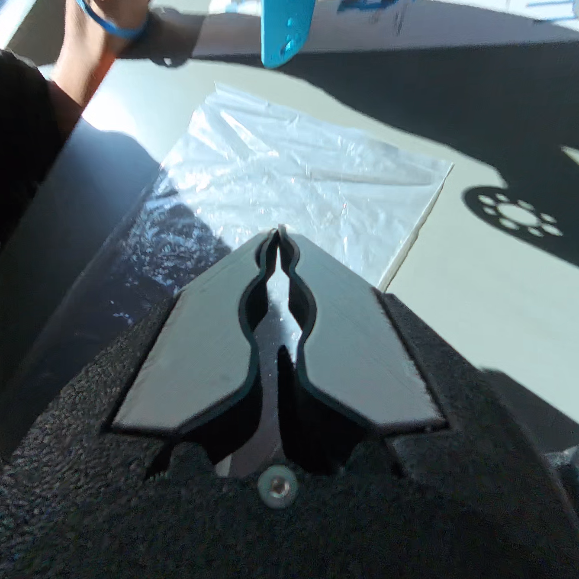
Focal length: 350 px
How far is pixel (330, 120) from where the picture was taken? 21.6 cm
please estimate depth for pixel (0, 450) 23.2 cm
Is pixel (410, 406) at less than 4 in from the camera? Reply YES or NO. YES
